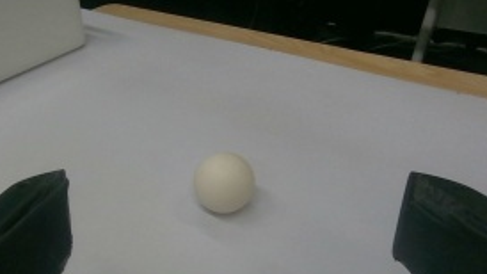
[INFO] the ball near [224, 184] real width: 4 cm
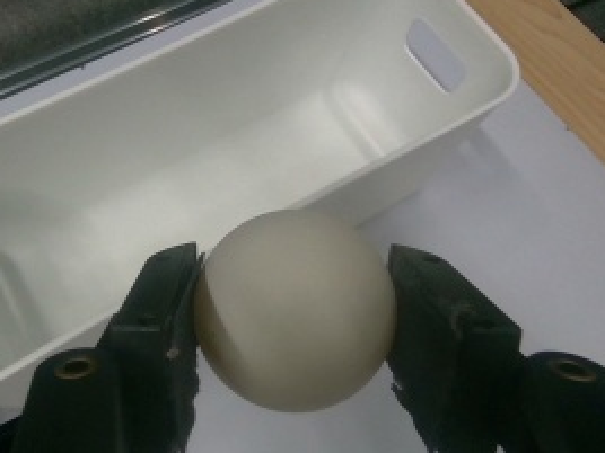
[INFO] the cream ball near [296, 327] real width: 4 cm
